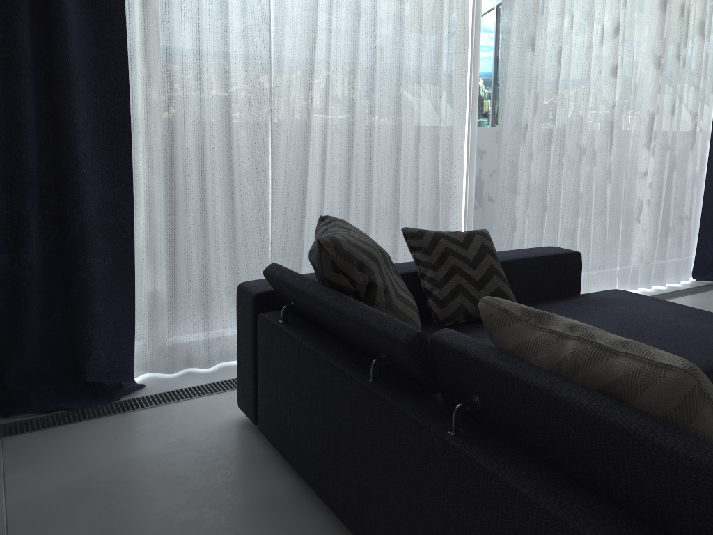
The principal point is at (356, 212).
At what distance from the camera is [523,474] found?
42.3 inches

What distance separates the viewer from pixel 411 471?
1.30 meters

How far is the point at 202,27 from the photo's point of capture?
2487mm

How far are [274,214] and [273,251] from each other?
17 centimetres

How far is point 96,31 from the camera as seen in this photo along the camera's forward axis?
225 centimetres

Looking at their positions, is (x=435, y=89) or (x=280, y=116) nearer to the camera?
(x=280, y=116)

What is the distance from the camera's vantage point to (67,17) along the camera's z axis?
2.15 metres

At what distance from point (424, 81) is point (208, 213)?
129 centimetres

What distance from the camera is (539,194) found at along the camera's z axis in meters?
3.53

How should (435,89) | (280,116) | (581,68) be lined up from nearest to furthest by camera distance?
(280,116) → (435,89) → (581,68)

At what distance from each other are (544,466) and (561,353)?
0.67ft

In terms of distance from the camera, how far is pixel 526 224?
3484 mm

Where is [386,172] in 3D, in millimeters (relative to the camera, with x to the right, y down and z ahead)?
(147, -199, 3045)

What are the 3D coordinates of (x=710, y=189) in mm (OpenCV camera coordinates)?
(2540, -168, 4412)

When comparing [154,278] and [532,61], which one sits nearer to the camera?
[154,278]

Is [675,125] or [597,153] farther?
[675,125]

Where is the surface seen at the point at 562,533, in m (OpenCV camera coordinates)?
(0.32, 0.50, 0.95)

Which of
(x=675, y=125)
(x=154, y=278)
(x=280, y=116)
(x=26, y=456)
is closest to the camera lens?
(x=26, y=456)

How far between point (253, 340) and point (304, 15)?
144 cm

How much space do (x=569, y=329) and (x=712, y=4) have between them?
3.98 m

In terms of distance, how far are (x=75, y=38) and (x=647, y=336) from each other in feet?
7.53

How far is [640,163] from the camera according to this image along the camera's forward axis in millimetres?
3955

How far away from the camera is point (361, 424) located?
1.47 m
